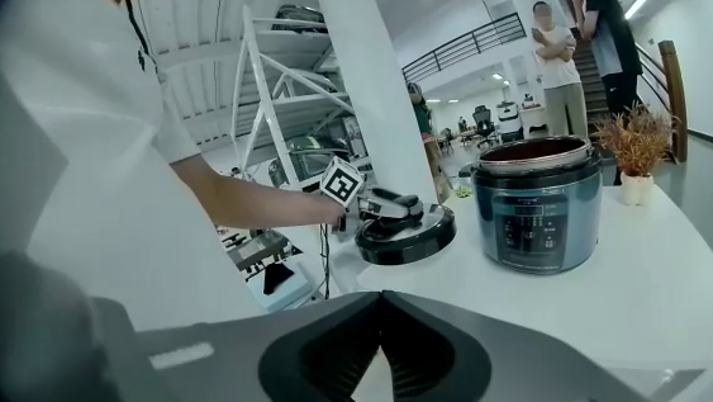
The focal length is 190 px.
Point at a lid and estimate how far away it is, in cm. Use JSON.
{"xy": [413, 244], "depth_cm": 34.7}
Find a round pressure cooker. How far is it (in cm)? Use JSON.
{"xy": [537, 189], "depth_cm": 22.4}
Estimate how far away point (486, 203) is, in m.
0.307
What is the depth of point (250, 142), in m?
1.185
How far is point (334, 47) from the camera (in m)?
0.906
